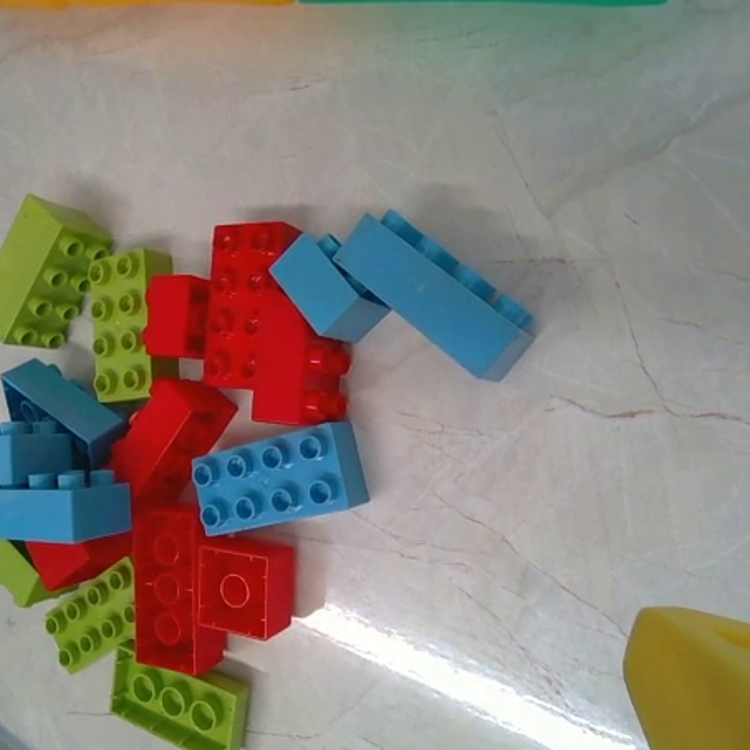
If y grows downward from the top of the photo, does the blue brick at pixel (303, 472) have a bigger y than the lime brick at pixel (30, 297)?
Answer:
yes
If this photo were printed on thin paper and held up to a light, would the lime brick at pixel (30, 297) look to the right or left of the blue brick at pixel (303, 472) when seen from the front?
Answer:
left
Which direction, left or right, would you tug the lime brick at pixel (30, 297) to get it nearer the middle of the image?
Answer:
right
